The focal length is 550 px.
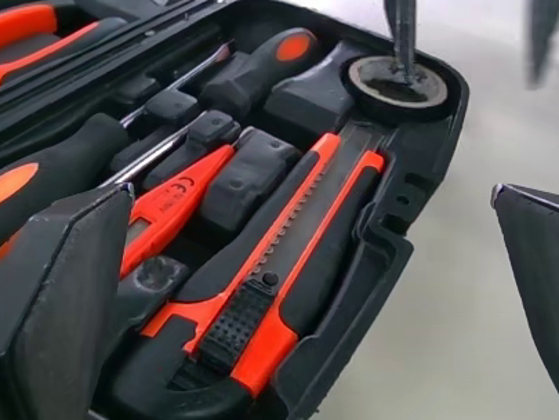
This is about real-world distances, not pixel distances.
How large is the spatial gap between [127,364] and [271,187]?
8.5 centimetres

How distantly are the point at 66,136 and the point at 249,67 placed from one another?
0.300ft

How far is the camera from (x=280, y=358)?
154mm

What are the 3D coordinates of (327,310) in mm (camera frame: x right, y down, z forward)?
(15, 31, 169)

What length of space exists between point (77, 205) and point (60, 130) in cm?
13.6

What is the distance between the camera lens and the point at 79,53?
229 mm

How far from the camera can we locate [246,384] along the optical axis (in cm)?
14.6

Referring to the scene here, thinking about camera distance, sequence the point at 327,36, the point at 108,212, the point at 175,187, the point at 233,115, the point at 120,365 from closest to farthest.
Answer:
1. the point at 108,212
2. the point at 120,365
3. the point at 175,187
4. the point at 233,115
5. the point at 327,36

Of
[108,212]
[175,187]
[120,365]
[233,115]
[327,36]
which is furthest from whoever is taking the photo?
[327,36]

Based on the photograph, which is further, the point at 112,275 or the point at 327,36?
the point at 327,36

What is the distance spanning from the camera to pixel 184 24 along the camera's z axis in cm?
26.8

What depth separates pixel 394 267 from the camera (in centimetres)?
17.5

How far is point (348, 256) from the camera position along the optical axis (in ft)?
0.614

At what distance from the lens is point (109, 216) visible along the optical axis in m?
0.092

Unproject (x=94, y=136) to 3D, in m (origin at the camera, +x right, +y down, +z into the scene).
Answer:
(-0.070, -0.028, 0.203)

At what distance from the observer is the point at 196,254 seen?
0.609ft

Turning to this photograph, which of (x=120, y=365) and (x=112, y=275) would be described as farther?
(x=120, y=365)

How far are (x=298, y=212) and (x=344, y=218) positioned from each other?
17 mm

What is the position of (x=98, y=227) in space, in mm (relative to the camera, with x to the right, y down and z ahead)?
(-28, 3, 85)

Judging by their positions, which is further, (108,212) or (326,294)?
(326,294)

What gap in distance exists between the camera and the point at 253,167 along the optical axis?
0.679 feet

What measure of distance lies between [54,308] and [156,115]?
0.535 ft

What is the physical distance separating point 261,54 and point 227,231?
0.112 metres
